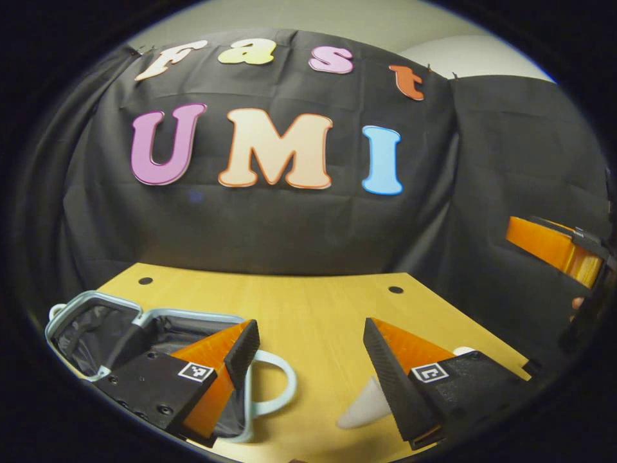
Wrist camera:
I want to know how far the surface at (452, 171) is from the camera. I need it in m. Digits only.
0.689
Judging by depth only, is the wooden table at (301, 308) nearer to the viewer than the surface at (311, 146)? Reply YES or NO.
YES.
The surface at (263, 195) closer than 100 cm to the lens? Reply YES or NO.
YES.
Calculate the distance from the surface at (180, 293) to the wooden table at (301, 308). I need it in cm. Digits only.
34.8
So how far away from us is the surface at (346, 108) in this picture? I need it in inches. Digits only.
23.2
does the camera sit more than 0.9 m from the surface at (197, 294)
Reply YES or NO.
NO.
